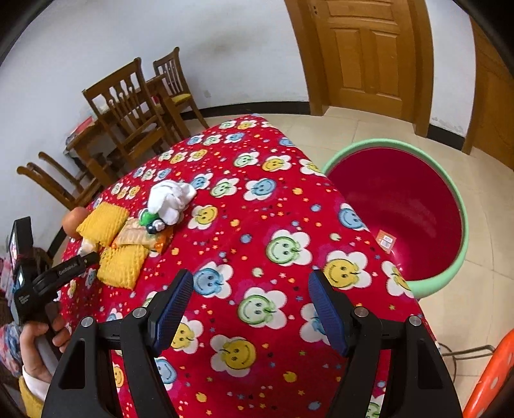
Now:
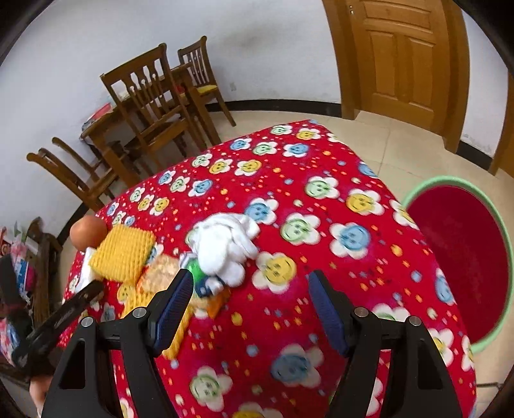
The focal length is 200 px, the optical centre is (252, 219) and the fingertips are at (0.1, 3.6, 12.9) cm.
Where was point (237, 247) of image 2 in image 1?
[172, 197]
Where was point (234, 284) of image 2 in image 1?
[171, 222]
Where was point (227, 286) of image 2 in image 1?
[167, 225]
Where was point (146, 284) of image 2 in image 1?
[118, 240]
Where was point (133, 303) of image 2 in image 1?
[109, 258]
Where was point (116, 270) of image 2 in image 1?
[96, 233]
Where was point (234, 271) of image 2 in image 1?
[171, 213]
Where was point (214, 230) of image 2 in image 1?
[159, 189]
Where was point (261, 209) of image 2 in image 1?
[200, 180]
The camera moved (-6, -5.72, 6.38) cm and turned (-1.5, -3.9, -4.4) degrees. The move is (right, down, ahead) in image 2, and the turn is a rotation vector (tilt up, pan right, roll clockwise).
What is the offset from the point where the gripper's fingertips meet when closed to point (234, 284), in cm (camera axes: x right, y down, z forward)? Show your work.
Same point in image 1: (171, 222)
Lens distortion: small
Corrected for the turn = (171, 222) rotated by (1.5, 3.9, 4.4) degrees = (187, 211)
Shift in y = 211 - 284 = -73 px
Pixels from centre = 211 - 219 = -8 px
Depth = (focal length · move down - pixels from centre · move ahead) / shift = (200 · (-5.72) - (-8) · 6.38) / (-73) = (-1144 - (-51.04)) / (-73) = -1092.96 / (-73) = 15.0 cm
Right of the camera ≈ -1.4 cm
Down from the camera ≈ 5.0 cm
Offset = (right, down, depth) - fingertips = (-1.4, 5.0, 15.0) - (0.1, 3.6, 12.9) = (-1.5, 1.4, 2.1) cm
Between the fingers? no
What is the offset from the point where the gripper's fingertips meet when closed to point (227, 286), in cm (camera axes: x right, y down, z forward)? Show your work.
Same point in image 1: (167, 225)
Lens distortion: small
Corrected for the turn = (167, 225) rotated by (1.5, 3.9, 4.4) degrees = (183, 214)
Shift in y = 214 - 286 = -72 px
Pixels from centre = 214 - 219 = -5 px
Depth = (focal length · move down - pixels from centre · move ahead) / shift = (200 · (-5.72) - (-5) · 6.38) / (-72) = (-1144 - (-31.9)) / (-72) = -1112.1 / (-72) = 15.4 cm
Right of the camera ≈ -2.0 cm
Down from the camera ≈ 5.3 cm
Offset = (right, down, depth) - fingertips = (-2.0, 5.3, 15.4) - (0.1, 3.6, 12.9) = (-2.1, 1.7, 2.5) cm
Between the fingers? no
